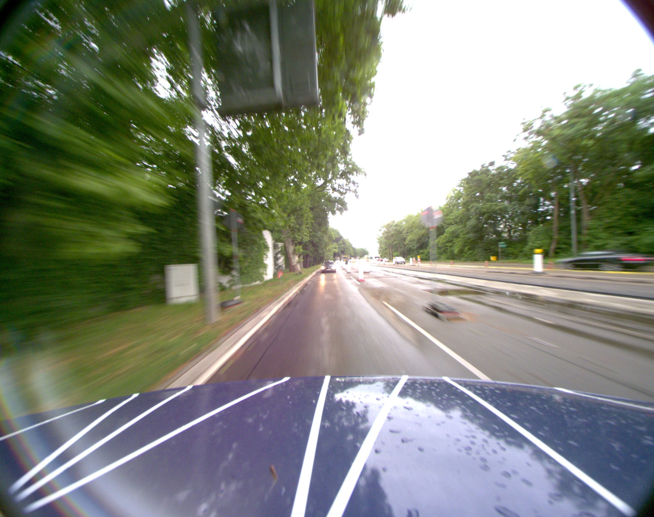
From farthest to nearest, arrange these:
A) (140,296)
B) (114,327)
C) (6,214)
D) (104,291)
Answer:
(140,296) > (104,291) > (114,327) > (6,214)

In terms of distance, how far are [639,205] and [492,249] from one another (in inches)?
794

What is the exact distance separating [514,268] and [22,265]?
2713 cm

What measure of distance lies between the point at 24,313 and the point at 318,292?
30.6 ft

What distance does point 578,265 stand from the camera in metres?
16.4

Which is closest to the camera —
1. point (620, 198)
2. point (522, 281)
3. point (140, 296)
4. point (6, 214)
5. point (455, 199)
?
point (6, 214)

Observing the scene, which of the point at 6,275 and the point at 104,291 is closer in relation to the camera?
the point at 6,275

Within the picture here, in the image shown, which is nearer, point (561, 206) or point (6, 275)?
point (6, 275)

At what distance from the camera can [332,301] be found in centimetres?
915

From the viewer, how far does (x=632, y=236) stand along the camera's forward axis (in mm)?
18461

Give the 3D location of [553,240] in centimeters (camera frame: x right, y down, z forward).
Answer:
(2556, -233, 2604)

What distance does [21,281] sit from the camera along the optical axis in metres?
3.61

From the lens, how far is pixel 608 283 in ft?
32.3

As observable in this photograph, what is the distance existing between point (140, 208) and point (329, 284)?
12825mm

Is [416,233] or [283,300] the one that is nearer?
[283,300]

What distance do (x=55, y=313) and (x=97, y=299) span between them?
9.63ft

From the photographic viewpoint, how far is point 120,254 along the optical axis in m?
3.30

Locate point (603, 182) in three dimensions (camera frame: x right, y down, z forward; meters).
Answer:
(25.76, -7.38, 21.51)

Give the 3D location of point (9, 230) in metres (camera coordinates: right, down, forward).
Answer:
(-4.81, -0.46, 3.46)

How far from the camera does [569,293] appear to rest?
874 centimetres

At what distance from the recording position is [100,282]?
6.27 metres

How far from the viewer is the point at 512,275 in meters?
15.0

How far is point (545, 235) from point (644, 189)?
7785 millimetres
